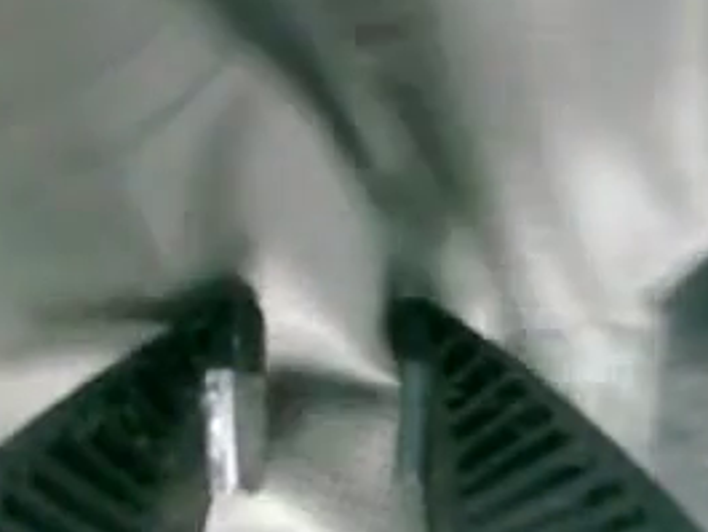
The depth of pixel 92,92 is 129 millimetres.
In camera coordinates, pixel 116,105 has a depth of 129 millimetres.
The actual distance between pixel 92,92 and pixel 102,30 is close to 7 millimetres.
Relative to the camera, pixel 693,434 sits at a depth of 151 millimetres.
Pixel 76,217 is at a depth of 134 millimetres.
The camera's distance to pixel 452,145 comes out to 130 millimetres.
